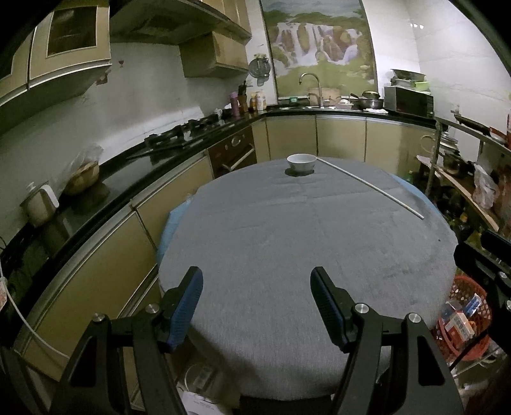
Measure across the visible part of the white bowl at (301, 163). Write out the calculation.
Actual span ~ 10.1 cm
Endpoints: (288, 163), (315, 163)
Apparent span = 315 - 288 = 27 px
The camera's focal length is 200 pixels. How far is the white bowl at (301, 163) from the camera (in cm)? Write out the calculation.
Depth = focal length * actual span / apparent span = 200 * 10.1 / 27 = 74.8 cm
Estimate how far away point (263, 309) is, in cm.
31.2
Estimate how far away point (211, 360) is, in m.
0.248
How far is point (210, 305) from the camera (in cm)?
33.1
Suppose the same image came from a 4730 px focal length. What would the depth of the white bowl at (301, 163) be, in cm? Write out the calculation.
Depth = focal length * actual span / apparent span = 4730 * 10.1 / 27 = 1769.4 cm
